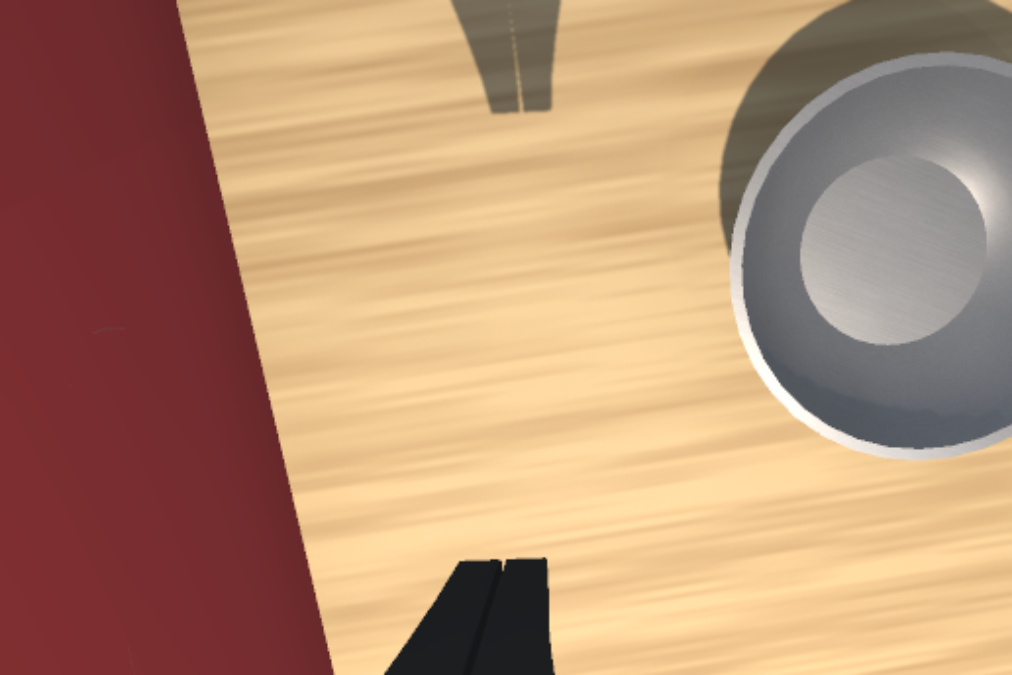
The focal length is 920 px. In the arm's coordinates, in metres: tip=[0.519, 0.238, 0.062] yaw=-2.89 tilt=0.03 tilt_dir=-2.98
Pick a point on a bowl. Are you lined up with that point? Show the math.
Bowl: pixel (930, 256)
Where the gripper would land: (538, 367)
Error right in the image: about 0.108 m
Error up in the image: about 0.028 m
Image right, in the arm's axes = (cos(yaw), sin(yaw)) = (cos(-2.89), sin(-2.89)) = (-0.969, -0.249)
Image up, in the arm's axes = (-sin(yaw), cos(yaw)) = (0.249, -0.969)
Move = error right * image right + error up * image up = 0.108 * (-0.969, -0.249) + 0.028 * (0.249, -0.969) = (-0.098, -0.054) m
Target = tip + move = (0.519, 0.238) + (-0.098, -0.054) = (0.421, 0.184) m
Length of the move = sqrt((-0.098)^2 + (-0.054)^2) = 0.112 m
Lined up (within 0.02 m)? 0.112 >= 0.02, so no
